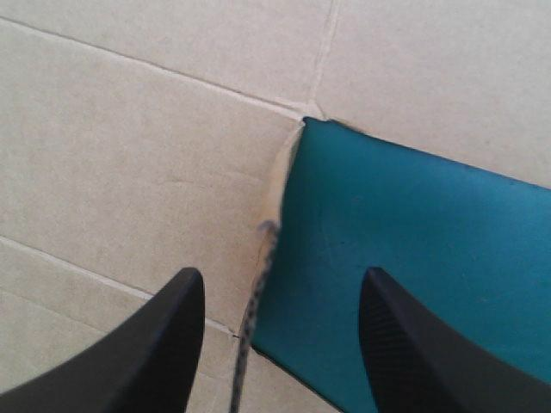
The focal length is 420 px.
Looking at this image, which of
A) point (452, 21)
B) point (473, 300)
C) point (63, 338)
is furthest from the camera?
point (63, 338)

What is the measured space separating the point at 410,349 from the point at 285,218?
91mm

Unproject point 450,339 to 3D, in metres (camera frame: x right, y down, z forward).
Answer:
(0.034, 0.029, 0.083)

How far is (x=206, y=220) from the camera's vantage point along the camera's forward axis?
0.18 metres

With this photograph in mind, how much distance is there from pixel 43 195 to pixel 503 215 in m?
0.19

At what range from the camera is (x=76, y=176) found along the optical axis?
0.19 meters

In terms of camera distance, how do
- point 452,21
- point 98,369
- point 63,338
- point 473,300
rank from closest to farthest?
point 98,369 < point 452,21 < point 473,300 < point 63,338

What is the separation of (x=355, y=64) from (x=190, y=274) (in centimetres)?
9.0

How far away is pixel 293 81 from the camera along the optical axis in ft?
0.51

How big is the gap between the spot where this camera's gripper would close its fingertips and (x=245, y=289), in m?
0.06

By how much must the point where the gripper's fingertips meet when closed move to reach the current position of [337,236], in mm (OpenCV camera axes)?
(23, -13, 43)

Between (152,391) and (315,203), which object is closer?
(152,391)

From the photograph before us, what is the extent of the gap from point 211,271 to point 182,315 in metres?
0.08

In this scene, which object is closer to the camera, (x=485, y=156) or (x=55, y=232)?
(x=485, y=156)

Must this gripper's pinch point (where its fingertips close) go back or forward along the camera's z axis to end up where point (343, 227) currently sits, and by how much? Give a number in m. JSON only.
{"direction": "forward", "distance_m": 0.041}

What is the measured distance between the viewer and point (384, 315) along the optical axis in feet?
0.32

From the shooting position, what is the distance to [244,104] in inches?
6.34

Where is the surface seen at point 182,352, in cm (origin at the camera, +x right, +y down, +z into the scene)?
(-2.1, 3.9, 10.0)

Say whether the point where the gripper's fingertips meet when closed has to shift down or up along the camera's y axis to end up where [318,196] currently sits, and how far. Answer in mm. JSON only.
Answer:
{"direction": "up", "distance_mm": 28}

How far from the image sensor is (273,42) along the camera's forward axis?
6.04 inches

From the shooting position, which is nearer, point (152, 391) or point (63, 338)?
point (152, 391)

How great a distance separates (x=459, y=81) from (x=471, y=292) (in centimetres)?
7.7

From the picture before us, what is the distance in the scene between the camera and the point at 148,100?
170 mm

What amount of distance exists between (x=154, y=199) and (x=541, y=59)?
0.489 feet

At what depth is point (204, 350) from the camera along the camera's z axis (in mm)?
194

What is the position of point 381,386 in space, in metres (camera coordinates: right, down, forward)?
(0.025, 0.047, 0.101)

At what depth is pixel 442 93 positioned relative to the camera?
144mm
